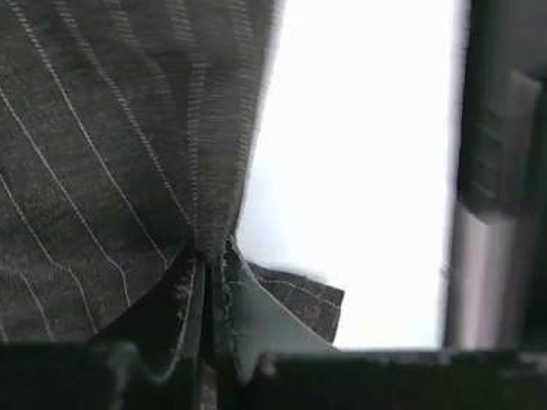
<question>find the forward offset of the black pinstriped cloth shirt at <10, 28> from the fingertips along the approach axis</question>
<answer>It's 1 in.</answer>
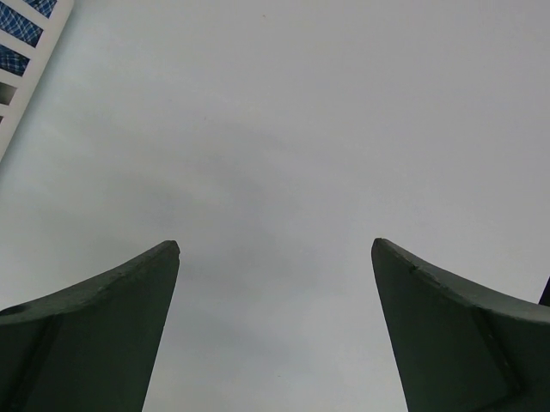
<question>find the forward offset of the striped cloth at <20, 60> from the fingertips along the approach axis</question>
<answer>It's 6 in.</answer>
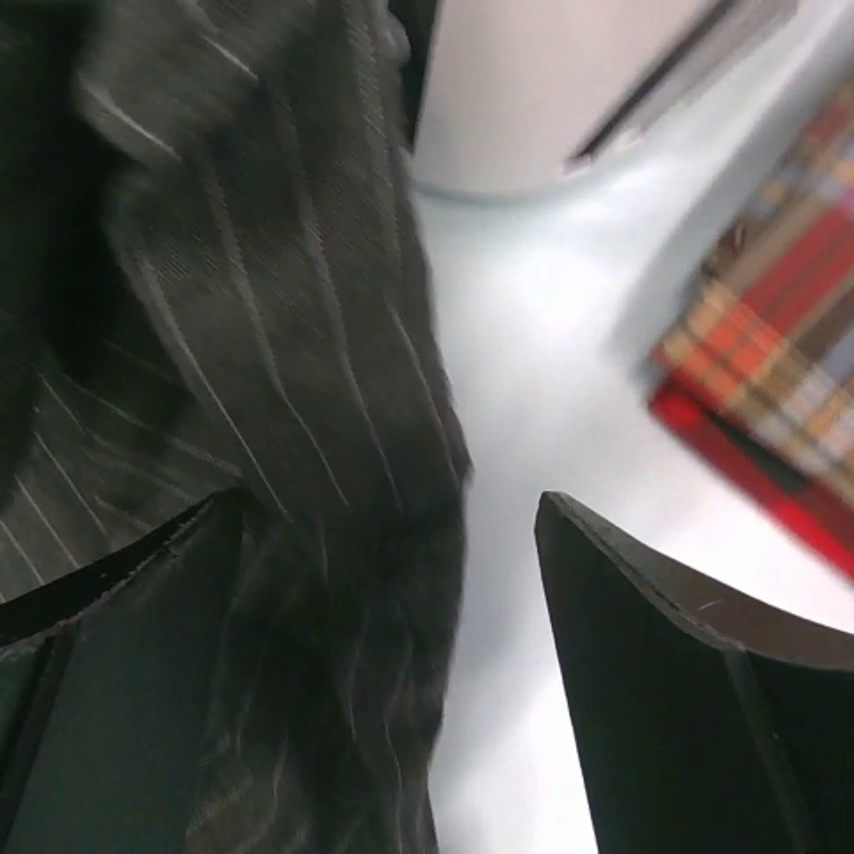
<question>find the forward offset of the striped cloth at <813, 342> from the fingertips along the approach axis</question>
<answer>It's 2 in.</answer>
